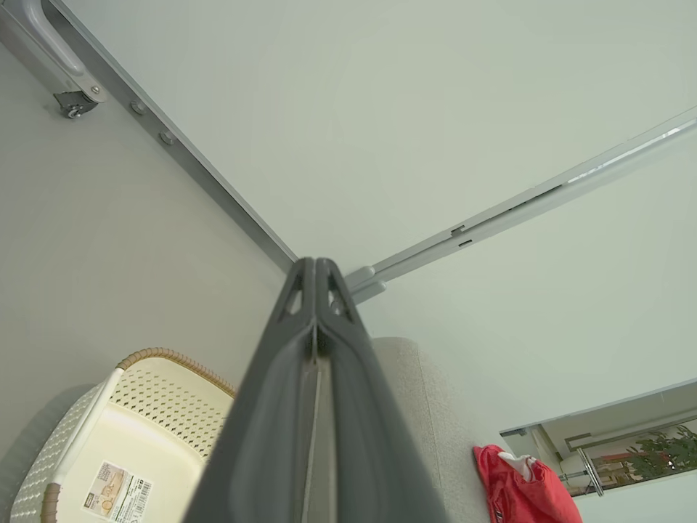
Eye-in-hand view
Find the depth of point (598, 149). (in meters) 0.815 meters, roughly.
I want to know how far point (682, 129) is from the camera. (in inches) The camera is 30.9 inches from point (682, 129).
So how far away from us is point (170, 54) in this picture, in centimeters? It's about 66.4 centimeters away.
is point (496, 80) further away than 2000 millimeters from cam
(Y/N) N.
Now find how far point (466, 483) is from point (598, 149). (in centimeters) About 72.8 centimeters, straight-line.
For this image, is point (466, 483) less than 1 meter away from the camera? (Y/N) Y.
